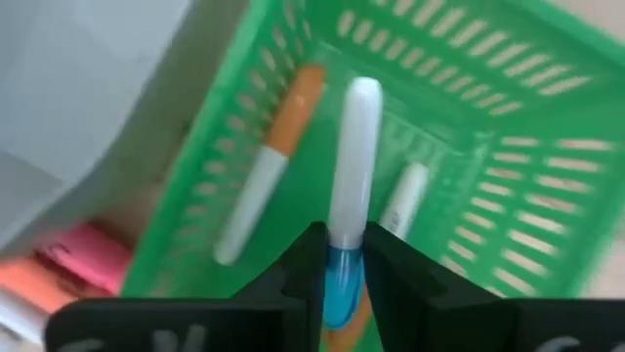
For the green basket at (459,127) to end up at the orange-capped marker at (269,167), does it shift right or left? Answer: left
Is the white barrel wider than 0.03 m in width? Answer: no
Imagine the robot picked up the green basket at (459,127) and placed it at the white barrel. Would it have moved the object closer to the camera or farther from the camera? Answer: closer
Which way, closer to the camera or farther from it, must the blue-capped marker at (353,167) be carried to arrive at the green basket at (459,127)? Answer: farther
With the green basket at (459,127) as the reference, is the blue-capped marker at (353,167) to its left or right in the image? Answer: left
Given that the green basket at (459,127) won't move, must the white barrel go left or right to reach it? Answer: right
